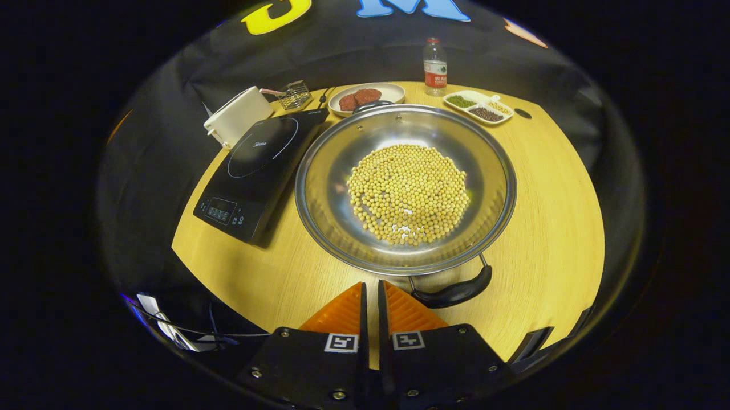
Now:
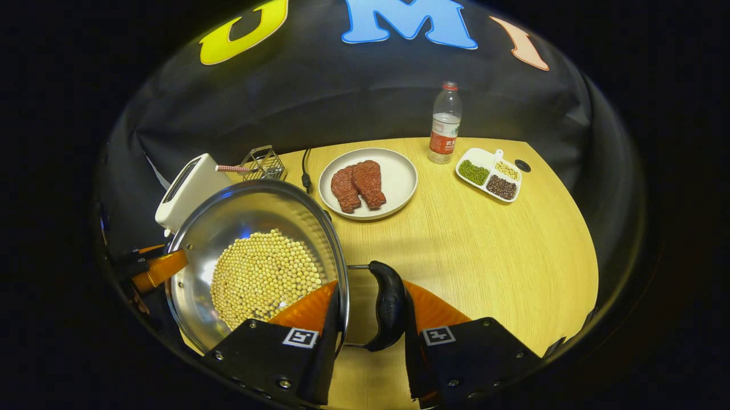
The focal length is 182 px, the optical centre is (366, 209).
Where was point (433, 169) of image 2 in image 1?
[426, 97]
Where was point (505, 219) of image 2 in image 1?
hidden
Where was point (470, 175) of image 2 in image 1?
[457, 102]
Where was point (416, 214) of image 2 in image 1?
hidden
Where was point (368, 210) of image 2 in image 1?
hidden
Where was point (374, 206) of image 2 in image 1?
hidden
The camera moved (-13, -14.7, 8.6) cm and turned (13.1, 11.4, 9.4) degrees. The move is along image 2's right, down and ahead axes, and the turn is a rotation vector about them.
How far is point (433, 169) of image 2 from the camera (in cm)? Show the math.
In image 1: (426, 97)
Lens distortion: too large to triangulate
Depth by eye: about 39.7 cm
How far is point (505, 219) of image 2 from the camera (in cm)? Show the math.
In image 1: hidden, so can't triangulate
Depth by eye: about 28.3 cm
